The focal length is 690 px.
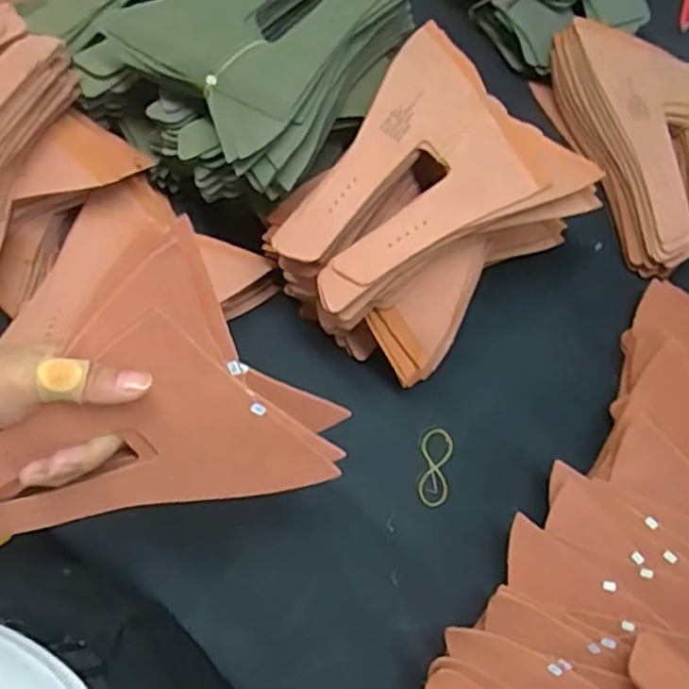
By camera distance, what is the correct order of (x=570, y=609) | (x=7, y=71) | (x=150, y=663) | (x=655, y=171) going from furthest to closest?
(x=655, y=171) → (x=7, y=71) → (x=570, y=609) → (x=150, y=663)

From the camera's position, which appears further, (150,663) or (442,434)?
(442,434)

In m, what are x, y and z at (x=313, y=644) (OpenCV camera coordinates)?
(-0.023, 0.224, 0.514)

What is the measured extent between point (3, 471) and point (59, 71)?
1.050ft

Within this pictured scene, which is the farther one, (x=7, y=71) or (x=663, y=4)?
(x=663, y=4)

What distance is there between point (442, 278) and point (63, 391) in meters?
0.279

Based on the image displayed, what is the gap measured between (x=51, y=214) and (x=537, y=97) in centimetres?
45.8

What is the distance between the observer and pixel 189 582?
517 millimetres

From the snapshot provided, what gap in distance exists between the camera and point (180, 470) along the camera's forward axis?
0.403 m

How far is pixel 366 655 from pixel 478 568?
0.343 ft

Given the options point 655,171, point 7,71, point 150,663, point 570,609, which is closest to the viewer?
point 150,663

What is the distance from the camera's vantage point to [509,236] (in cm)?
55.9

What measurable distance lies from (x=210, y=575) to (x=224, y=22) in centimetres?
40.4

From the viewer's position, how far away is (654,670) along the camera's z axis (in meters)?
0.421

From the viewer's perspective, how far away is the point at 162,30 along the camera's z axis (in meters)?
0.495

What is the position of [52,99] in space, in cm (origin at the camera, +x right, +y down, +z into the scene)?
(-22.4, -18.8, 52.7)

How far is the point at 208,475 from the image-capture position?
0.411 meters

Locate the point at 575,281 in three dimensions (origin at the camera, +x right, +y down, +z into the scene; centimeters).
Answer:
(20.0, -5.4, 59.6)

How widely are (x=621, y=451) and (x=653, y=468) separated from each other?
2.4 cm

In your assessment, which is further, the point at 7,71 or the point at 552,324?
the point at 552,324

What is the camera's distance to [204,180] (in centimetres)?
53.2

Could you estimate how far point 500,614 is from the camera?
17.37 inches

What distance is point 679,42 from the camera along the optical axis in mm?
654
